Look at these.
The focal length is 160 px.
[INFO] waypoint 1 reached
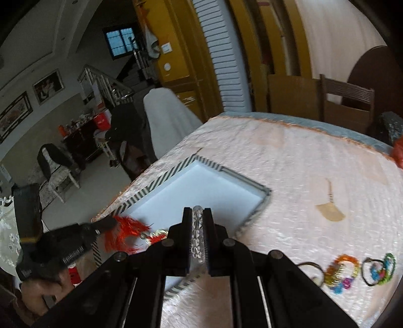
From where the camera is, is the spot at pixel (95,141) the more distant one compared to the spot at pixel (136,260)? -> Yep.
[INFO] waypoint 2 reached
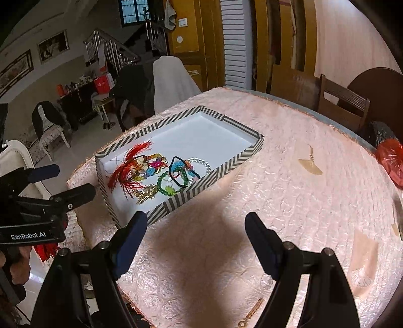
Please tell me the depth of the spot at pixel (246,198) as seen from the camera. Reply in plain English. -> 0.25 m, roughly.
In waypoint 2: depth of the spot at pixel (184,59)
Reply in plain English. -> Roughly 1.08 m from the viewpoint.
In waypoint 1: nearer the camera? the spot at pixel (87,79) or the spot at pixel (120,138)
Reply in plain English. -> Looks like the spot at pixel (120,138).
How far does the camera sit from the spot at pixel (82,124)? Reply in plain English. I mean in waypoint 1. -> Somewhere near 2.59 m.
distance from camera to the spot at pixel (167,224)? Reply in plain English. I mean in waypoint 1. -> It's roughly 0.29 m from the lens.
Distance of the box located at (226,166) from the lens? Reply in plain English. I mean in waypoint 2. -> The box located at (226,166) sits about 0.27 m away.
